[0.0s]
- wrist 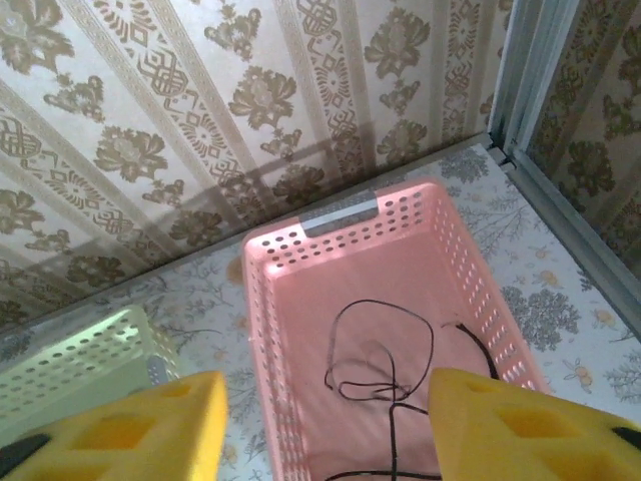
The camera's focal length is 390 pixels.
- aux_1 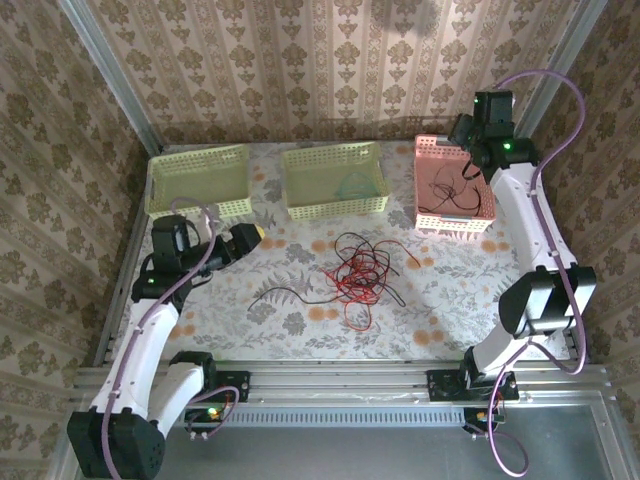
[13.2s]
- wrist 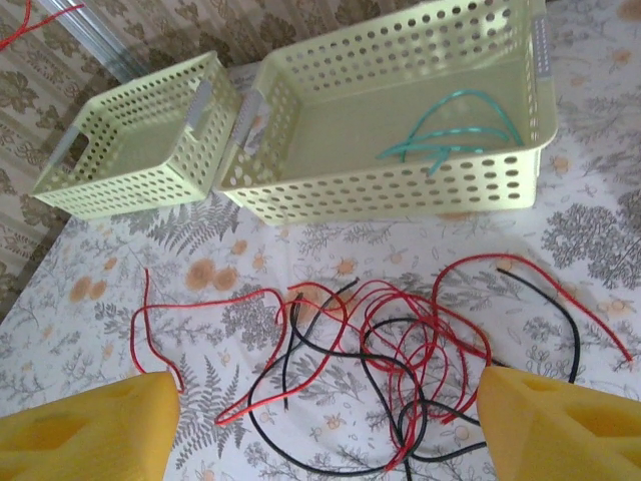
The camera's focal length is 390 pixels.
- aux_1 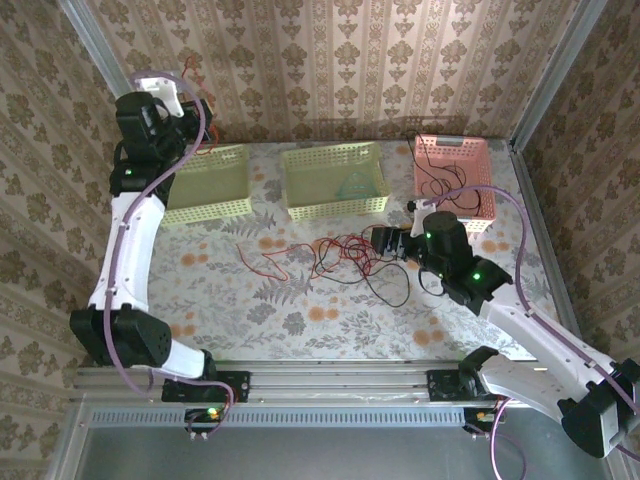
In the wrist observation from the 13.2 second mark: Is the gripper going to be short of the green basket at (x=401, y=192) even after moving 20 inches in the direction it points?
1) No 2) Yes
1
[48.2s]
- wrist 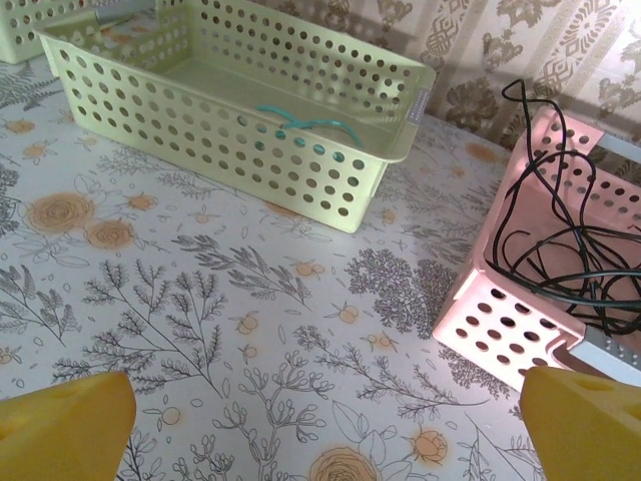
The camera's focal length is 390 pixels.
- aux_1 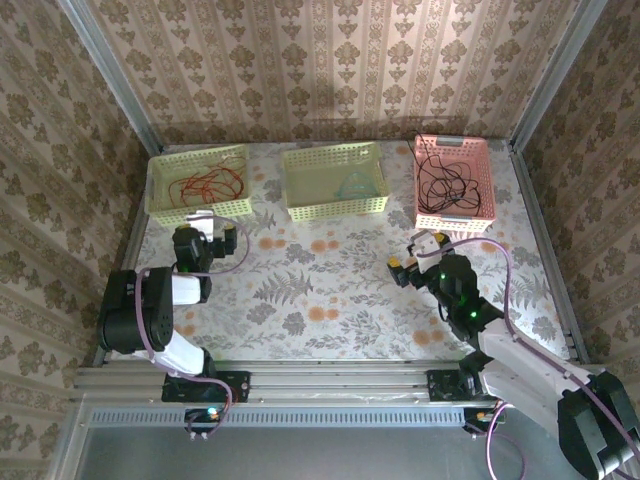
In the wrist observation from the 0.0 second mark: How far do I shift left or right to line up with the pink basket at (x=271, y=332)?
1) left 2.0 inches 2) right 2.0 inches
1
